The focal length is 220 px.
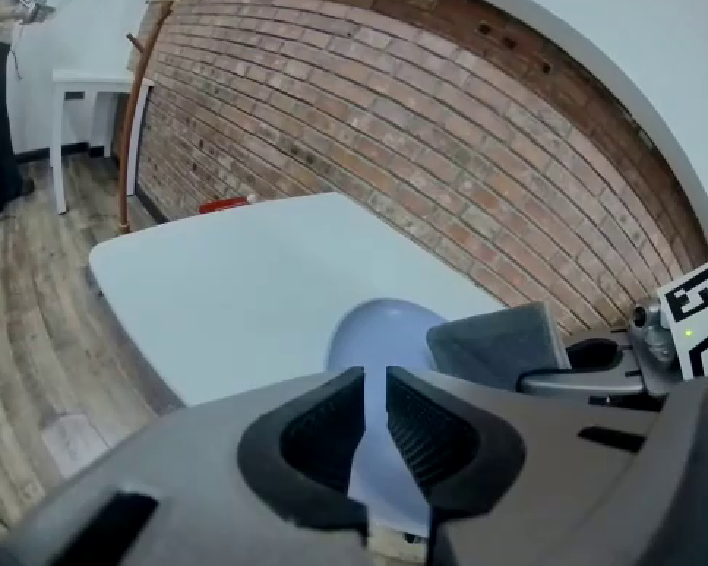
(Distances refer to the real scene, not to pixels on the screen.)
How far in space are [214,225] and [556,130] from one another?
788 millimetres

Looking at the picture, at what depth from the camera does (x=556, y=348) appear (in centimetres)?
13.8

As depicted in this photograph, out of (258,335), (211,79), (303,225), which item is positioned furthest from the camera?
(211,79)

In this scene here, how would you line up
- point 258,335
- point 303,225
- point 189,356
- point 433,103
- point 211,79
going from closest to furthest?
point 189,356
point 258,335
point 303,225
point 433,103
point 211,79

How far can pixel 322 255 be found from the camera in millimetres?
356

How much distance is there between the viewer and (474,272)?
23.65 inches

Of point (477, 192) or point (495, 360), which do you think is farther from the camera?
point (477, 192)

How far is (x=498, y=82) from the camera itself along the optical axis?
1.188ft

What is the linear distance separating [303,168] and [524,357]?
734mm

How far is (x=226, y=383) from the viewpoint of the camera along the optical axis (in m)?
0.159

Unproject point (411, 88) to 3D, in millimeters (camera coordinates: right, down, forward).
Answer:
(147, -521, 449)

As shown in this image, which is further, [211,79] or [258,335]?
[211,79]

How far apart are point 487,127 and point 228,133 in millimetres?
907

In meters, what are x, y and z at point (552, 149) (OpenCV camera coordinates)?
(0.517, -0.340, 0.384)

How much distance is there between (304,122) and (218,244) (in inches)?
22.29

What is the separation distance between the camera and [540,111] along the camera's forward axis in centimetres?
35.3

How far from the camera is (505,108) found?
15.26 inches

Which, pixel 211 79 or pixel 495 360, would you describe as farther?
pixel 211 79

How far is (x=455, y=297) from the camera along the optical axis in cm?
48.3

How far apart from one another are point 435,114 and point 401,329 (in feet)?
1.827

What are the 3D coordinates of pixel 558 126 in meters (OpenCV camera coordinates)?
(0.528, -0.399, 0.350)

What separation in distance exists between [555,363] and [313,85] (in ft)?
2.750

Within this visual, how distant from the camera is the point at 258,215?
345 mm
